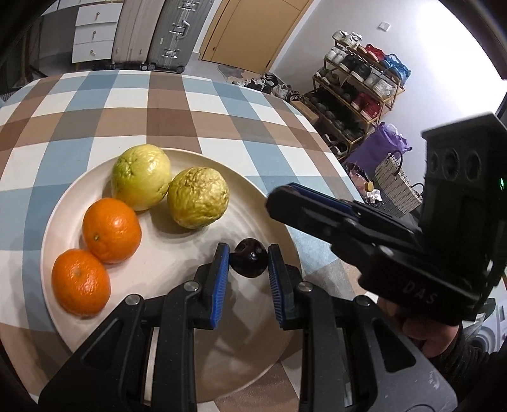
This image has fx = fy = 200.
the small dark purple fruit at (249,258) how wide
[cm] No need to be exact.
3 cm.

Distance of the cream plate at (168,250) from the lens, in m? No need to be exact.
0.16 m.

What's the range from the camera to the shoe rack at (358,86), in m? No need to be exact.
1.35 m.

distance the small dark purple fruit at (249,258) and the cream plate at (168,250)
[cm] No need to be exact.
8 cm.

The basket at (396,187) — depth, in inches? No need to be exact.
36 in.

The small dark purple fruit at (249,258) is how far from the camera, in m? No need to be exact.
0.13 m.

